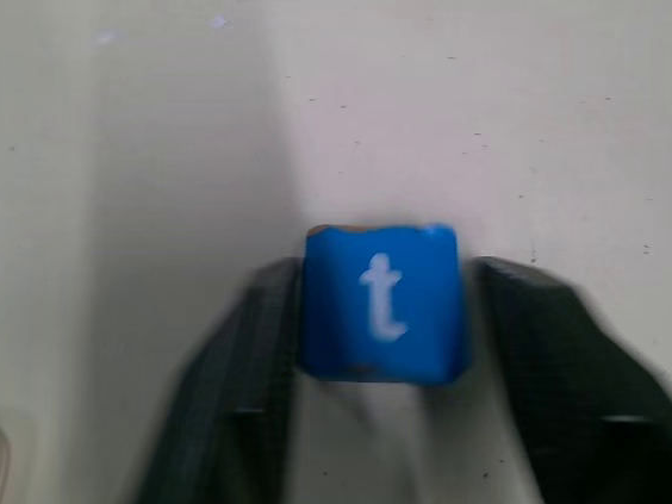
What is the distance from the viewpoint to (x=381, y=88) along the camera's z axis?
0.12 meters

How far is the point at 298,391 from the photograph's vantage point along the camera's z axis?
0.321ft

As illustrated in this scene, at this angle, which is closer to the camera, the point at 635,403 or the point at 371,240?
the point at 635,403

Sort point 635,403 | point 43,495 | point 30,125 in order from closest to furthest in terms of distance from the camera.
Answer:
1. point 635,403
2. point 43,495
3. point 30,125

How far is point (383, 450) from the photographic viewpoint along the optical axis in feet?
0.31

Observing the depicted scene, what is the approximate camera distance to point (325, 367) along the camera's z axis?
0.09 metres

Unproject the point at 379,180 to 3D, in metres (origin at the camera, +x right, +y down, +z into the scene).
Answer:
(0.011, -0.018, 0.116)

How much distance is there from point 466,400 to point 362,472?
25mm

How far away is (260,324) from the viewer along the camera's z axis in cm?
7.4

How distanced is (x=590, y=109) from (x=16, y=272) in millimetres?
147

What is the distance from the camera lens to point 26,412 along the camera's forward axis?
9.5cm

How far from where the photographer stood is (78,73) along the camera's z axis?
4.96 inches

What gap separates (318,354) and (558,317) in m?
0.04

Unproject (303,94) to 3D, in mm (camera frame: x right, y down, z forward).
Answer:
(-9, -42, 124)

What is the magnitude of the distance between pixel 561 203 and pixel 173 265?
0.09 metres

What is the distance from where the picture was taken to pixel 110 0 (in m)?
0.13

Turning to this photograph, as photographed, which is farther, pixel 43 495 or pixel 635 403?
pixel 43 495

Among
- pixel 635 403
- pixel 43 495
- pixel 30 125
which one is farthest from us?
pixel 30 125

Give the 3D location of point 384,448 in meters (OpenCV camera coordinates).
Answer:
(0.010, 0.039, 0.094)

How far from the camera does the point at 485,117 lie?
0.12m

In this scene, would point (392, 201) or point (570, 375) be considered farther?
point (392, 201)

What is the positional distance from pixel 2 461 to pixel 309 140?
0.10m
